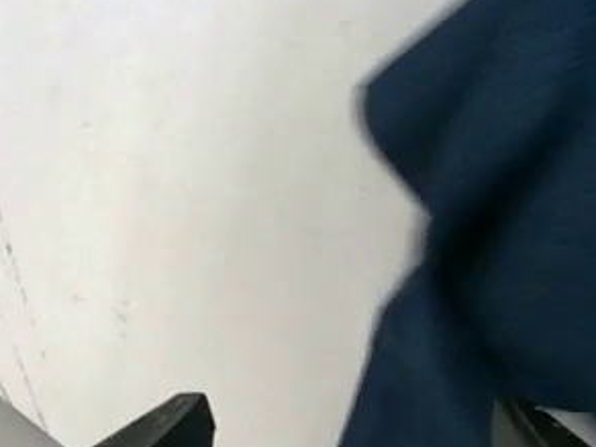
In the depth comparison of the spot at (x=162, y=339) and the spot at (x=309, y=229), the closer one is the spot at (x=309, y=229).
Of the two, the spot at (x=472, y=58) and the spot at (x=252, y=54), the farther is the spot at (x=252, y=54).
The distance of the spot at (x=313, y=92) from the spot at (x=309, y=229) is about 6 centimetres.
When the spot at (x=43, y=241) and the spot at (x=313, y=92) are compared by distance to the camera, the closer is the spot at (x=313, y=92).
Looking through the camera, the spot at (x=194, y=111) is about 37 centimetres away.
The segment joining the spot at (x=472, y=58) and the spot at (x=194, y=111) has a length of 14 centimetres.
